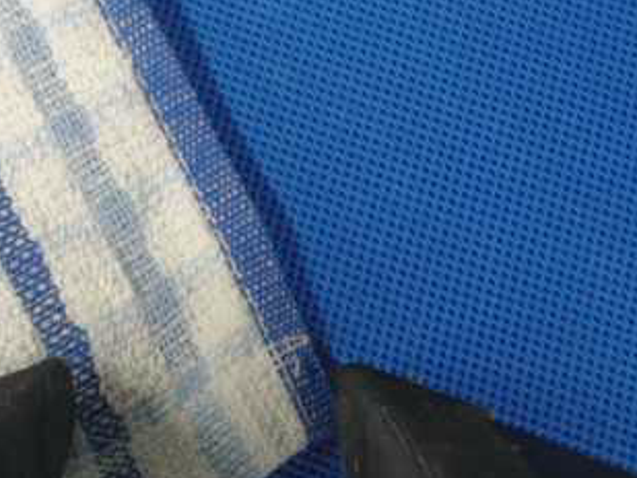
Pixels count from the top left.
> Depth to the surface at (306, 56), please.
17.5 cm.
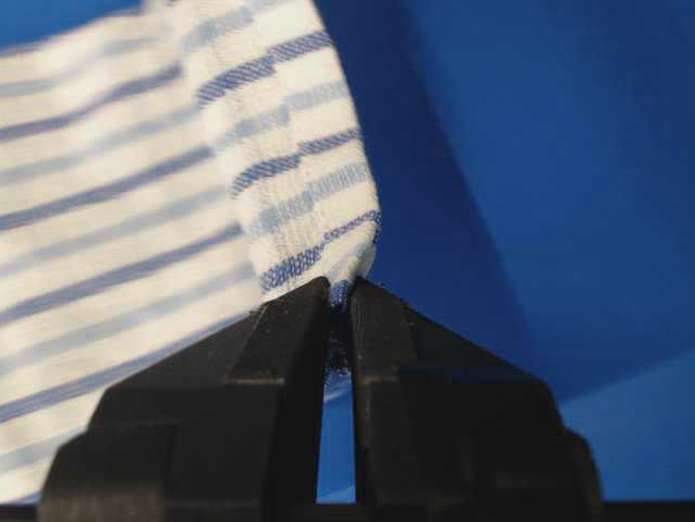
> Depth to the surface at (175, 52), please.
22.4 cm.
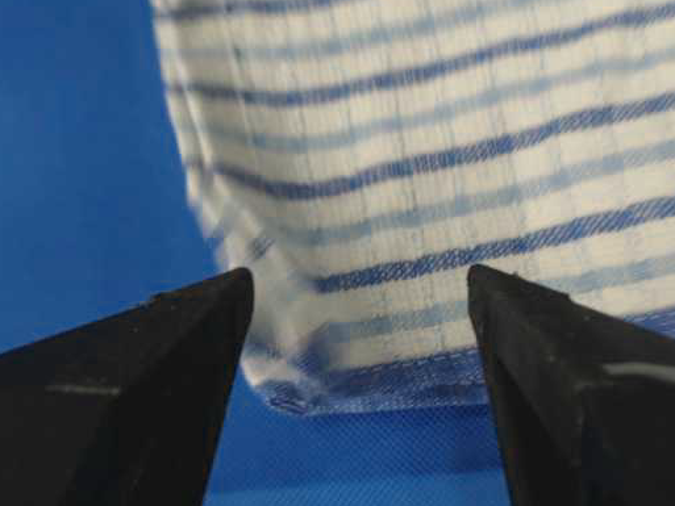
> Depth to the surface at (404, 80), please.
22.0 cm.
